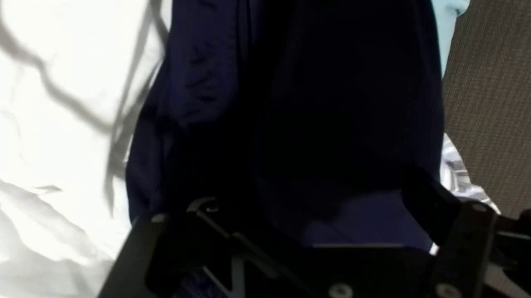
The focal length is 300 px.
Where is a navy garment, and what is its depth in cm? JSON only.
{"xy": [292, 113], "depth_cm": 14.2}
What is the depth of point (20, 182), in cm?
16.1
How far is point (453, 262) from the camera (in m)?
0.078
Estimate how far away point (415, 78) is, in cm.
15.2
